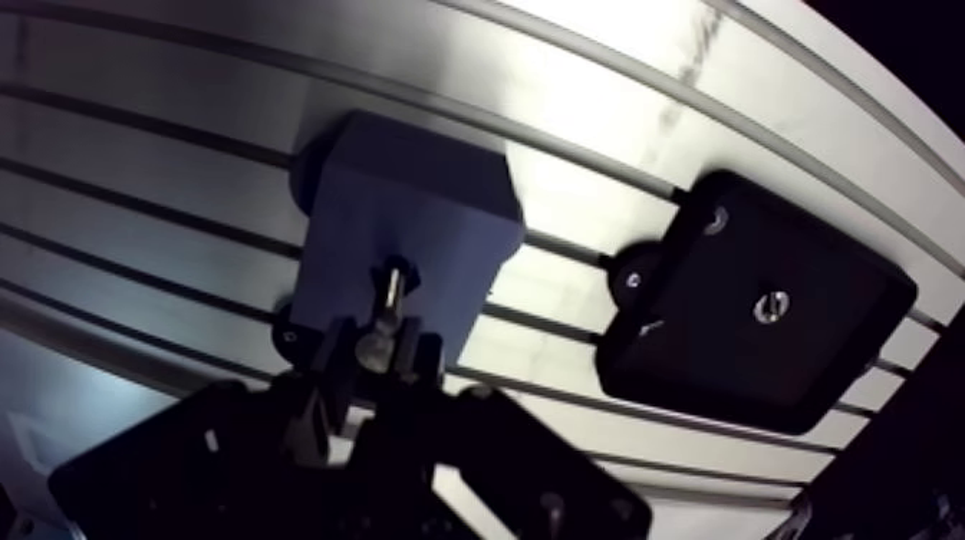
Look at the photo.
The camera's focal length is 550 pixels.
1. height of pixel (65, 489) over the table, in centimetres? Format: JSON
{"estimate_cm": 19.8}
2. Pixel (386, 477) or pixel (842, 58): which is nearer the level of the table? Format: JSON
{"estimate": "pixel (842, 58)"}
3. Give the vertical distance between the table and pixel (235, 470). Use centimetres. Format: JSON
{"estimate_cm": 18.9}
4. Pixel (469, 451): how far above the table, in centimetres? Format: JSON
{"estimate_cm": 16.5}
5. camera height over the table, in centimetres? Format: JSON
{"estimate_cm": 24.8}
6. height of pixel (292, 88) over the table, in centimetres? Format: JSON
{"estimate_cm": 0.0}
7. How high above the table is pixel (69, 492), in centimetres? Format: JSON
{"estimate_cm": 19.8}
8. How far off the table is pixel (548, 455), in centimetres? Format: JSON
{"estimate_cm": 17.7}
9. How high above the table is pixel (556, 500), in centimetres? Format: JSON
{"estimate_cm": 19.0}
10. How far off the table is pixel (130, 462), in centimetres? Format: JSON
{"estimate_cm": 18.6}
